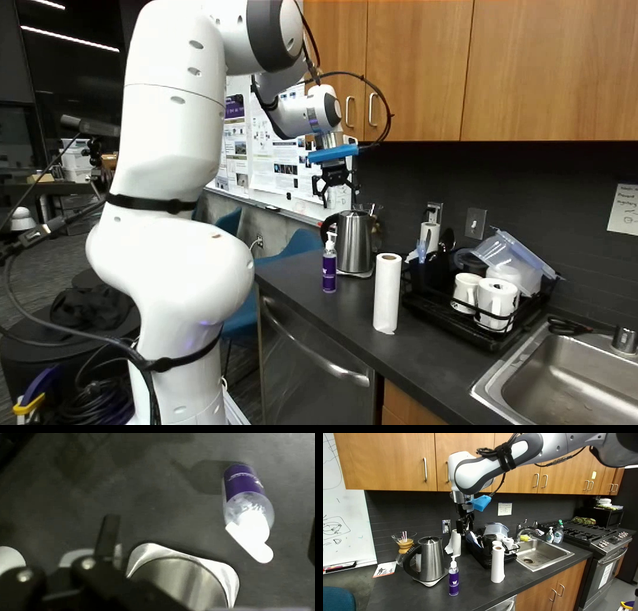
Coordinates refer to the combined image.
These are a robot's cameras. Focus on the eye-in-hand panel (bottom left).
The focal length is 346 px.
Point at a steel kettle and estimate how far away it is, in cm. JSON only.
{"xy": [176, 586], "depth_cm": 45.9}
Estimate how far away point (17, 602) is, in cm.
9.4
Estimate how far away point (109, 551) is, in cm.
12.5
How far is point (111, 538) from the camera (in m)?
0.132
